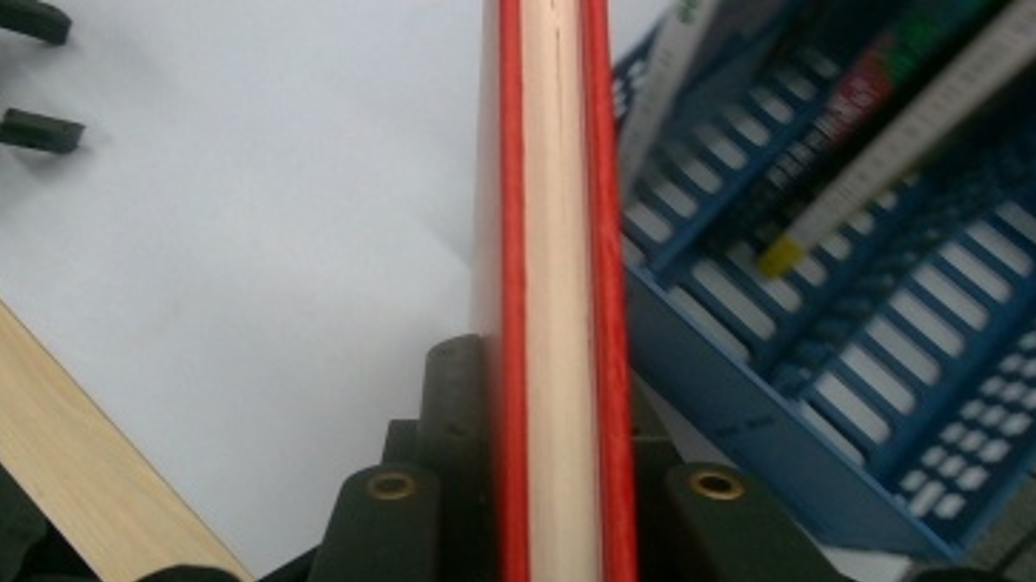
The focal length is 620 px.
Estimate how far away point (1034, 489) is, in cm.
98.1
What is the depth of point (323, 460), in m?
0.34
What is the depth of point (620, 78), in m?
0.32
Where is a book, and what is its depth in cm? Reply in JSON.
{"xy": [1026, 32], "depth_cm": 18.8}
